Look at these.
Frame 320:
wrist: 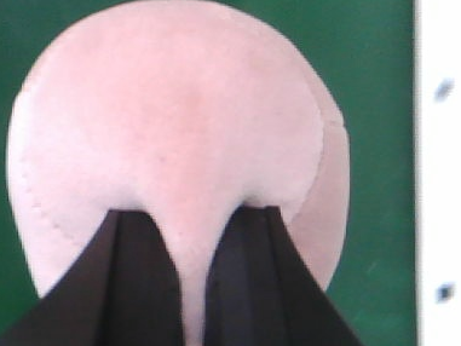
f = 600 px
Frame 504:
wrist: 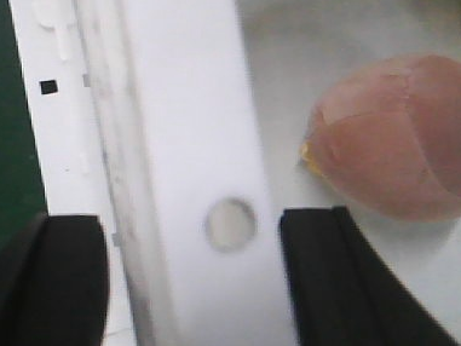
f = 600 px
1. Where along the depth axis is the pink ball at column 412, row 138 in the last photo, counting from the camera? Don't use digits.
Twenty-five centimetres
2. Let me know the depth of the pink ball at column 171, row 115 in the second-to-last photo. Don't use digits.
Eleven centimetres
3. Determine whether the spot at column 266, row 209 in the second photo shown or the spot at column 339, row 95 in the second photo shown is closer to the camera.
The spot at column 266, row 209 in the second photo shown
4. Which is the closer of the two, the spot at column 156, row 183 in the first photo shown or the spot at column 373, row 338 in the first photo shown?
The spot at column 156, row 183 in the first photo shown
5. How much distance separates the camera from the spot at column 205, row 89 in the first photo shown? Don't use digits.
Eleven centimetres
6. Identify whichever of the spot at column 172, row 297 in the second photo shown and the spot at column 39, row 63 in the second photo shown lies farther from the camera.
The spot at column 39, row 63 in the second photo shown
